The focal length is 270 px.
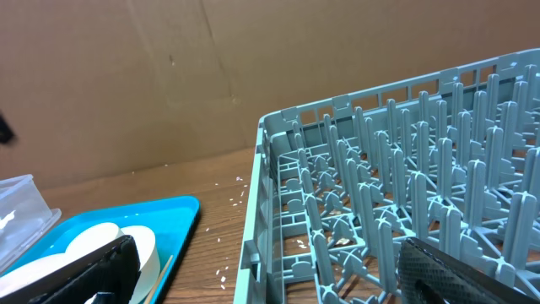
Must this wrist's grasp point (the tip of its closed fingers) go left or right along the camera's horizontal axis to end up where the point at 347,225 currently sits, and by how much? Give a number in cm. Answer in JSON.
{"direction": "right", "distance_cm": 9.3}

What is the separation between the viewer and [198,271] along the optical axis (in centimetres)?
34.3

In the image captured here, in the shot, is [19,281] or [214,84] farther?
[214,84]

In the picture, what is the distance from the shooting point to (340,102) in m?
0.491

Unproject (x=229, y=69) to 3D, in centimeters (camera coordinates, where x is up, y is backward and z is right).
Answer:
(17.1, -57.8, -8.0)

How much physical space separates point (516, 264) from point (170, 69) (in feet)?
2.011

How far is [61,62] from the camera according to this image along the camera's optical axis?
0.600m

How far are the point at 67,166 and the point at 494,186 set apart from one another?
2.969ft

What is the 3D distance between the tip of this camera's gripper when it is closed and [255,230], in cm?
14.7

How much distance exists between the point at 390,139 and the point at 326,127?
10.8 cm

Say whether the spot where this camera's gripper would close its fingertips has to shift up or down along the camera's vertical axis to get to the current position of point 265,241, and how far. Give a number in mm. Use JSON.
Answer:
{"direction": "down", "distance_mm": 50}

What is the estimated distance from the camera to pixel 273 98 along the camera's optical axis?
0.598 meters

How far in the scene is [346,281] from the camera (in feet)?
0.885

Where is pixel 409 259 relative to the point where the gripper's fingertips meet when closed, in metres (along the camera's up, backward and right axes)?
(-0.001, 0.006, 0.046)

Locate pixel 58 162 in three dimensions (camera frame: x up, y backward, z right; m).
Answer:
(-0.032, -0.727, -0.560)

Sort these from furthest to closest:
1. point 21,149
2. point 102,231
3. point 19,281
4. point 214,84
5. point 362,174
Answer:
point 21,149, point 214,84, point 19,281, point 362,174, point 102,231

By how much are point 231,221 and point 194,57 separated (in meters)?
0.354

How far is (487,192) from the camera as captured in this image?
0.957 ft

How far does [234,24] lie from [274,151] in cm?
26.2

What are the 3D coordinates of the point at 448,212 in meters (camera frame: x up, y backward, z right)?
(-0.050, -0.221, 0.148)

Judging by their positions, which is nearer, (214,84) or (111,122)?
(214,84)

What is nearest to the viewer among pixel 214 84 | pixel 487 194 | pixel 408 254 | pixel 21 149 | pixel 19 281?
pixel 408 254

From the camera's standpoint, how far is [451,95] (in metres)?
0.480

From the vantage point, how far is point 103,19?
552 mm

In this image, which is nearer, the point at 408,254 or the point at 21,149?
the point at 408,254

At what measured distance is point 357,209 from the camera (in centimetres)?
33.8

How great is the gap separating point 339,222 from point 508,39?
512mm
